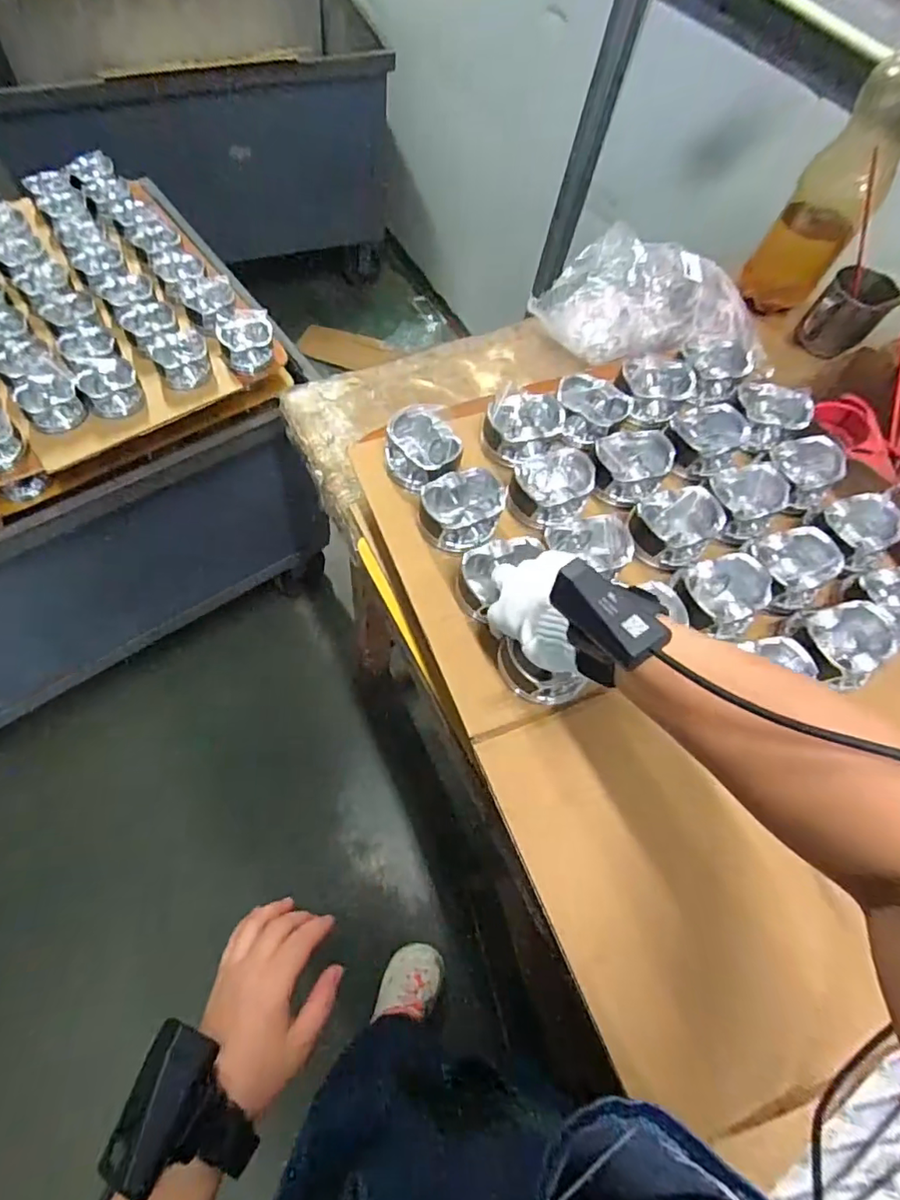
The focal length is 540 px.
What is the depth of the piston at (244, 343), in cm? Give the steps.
Edge pixels: (246, 308), (246, 378)
True size ≈ 11.3 cm
Size in pixels = 378 - 308 = 70 px
Depth = focal length * true size / size in pixels = 540 * 11.3 / 70 = 87.2 cm
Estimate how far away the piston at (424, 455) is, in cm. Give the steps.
Edge pixels: (415, 405), (415, 494)
True size ≈ 9.4 cm
Size in pixels = 494 - 405 = 89 px
Depth = focal length * true size / size in pixels = 540 * 9.4 / 89 = 57.0 cm
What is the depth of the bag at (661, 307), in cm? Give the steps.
Edge pixels: (528, 310), (754, 319)
True size ≈ 30.7 cm
Size in pixels = sqrt((754 - 528)^2 + (319 - 310)^2) = 226 px
Depth = focal length * true size / size in pixels = 540 * 30.7 / 226 = 73.4 cm
